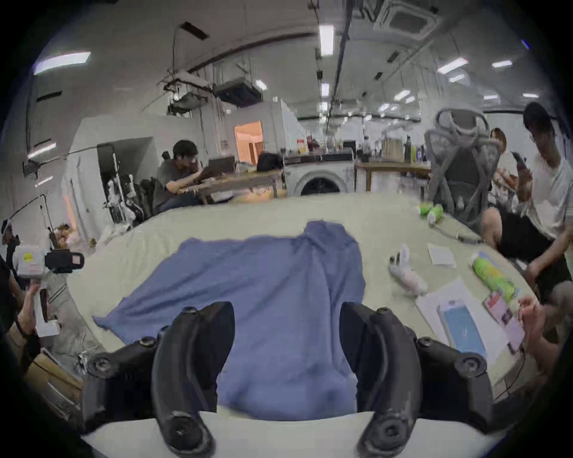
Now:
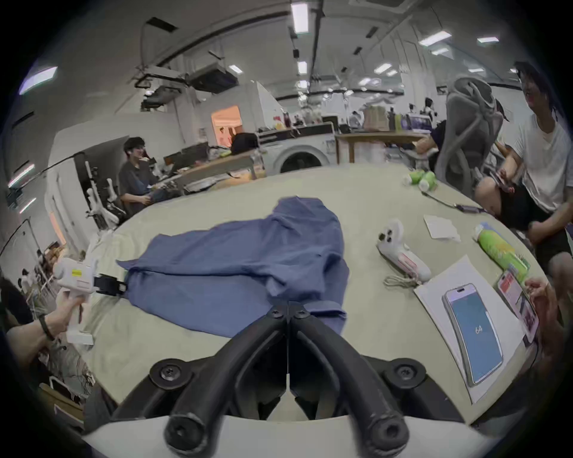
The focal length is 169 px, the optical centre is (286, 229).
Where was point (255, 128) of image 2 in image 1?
[276, 146]
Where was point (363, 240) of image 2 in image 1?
[376, 261]
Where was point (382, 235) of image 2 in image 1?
[392, 258]
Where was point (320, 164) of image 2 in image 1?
[338, 190]
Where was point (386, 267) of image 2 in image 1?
[394, 282]
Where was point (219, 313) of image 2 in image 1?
[260, 309]
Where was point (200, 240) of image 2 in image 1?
[236, 249]
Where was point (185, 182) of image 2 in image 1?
[210, 191]
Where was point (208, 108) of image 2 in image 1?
[232, 121]
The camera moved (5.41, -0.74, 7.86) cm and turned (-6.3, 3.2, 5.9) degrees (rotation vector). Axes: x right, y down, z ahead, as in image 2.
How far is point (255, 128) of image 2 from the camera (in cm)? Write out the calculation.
Match in image 1: (276, 146)
Lens distortion: too large to triangulate
Depth ≈ 534.8 cm
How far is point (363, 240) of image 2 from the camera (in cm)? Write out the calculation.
Match in image 1: (376, 261)
Lens distortion: too large to triangulate
Depth ≈ 33.0 cm
